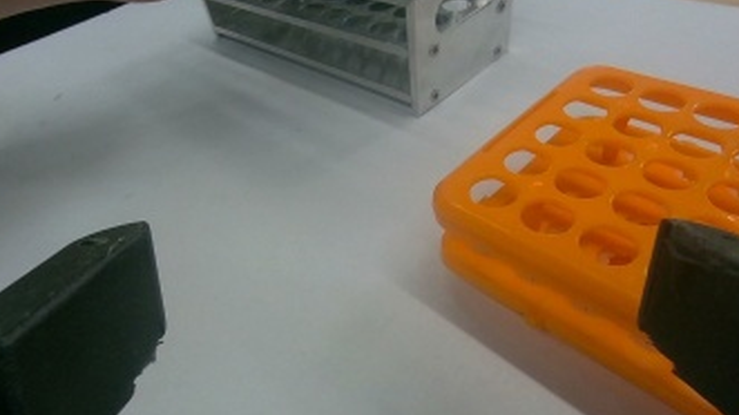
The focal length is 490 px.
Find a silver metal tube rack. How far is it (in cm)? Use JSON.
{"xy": [362, 30], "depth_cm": 30.8}
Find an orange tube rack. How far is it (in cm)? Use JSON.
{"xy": [619, 195], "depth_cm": 17.2}
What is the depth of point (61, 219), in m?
0.288
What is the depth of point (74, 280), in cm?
6.7
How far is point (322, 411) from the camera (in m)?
0.183
